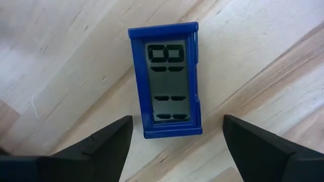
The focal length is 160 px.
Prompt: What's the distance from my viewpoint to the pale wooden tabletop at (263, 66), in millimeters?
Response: Roughly 96 mm.

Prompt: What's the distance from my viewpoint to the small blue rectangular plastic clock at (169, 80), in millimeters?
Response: Roughly 88 mm.

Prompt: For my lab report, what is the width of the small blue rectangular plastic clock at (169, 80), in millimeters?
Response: Just about 32 mm.

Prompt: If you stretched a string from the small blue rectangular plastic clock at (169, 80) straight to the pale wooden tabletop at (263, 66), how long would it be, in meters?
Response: I'd say 0.06 m.

